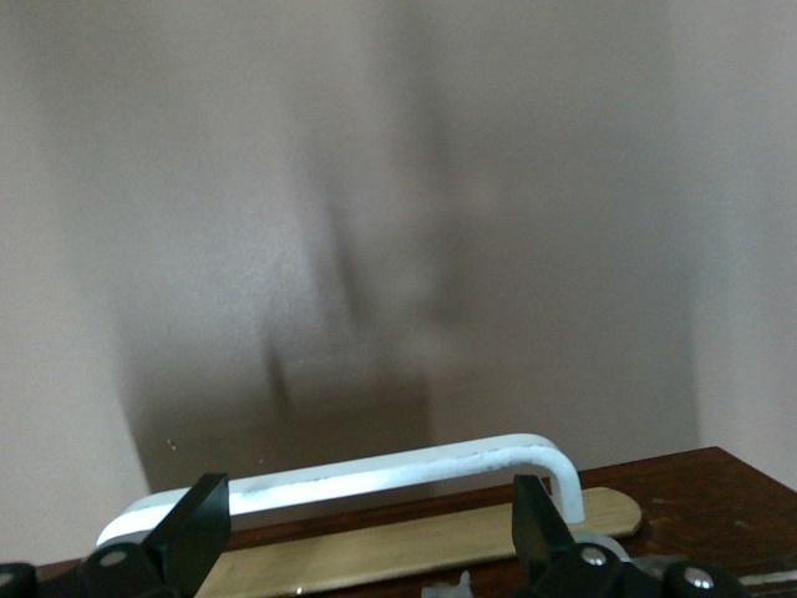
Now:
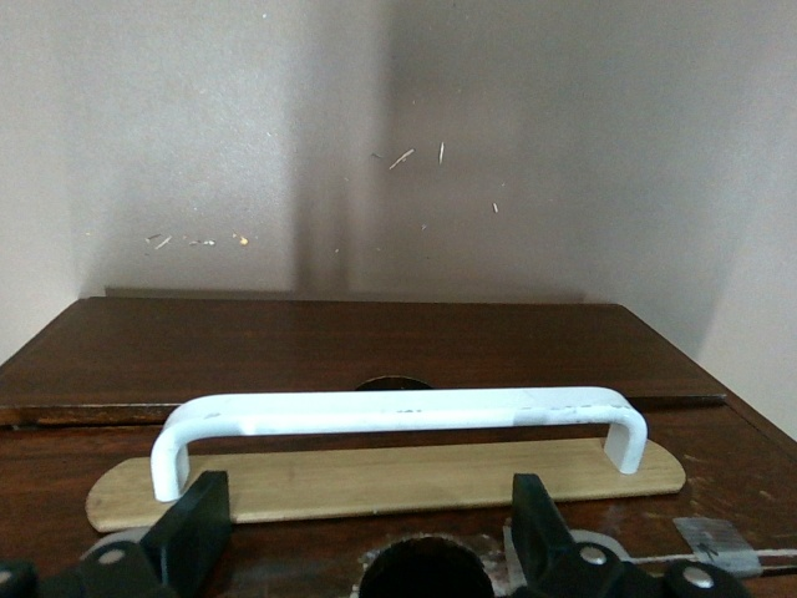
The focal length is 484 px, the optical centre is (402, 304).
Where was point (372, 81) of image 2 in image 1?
hidden
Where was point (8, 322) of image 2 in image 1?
out of view
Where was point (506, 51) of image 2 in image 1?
[455, 433]
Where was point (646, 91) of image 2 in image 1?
[590, 423]
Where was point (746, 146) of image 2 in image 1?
[706, 434]
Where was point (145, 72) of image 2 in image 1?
hidden
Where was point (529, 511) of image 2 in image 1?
on the gripper
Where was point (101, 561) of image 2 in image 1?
on the gripper
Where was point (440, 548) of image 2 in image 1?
out of view
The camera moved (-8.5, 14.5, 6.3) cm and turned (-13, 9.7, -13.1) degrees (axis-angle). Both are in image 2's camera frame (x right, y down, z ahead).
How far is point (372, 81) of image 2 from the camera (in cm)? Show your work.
In image 1: hidden, so can't triangulate
Estimated depth ≈ 25.2 cm
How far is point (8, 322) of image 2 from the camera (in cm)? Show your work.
In image 1: out of view, so can't triangulate
Estimated depth ≈ 27.7 cm
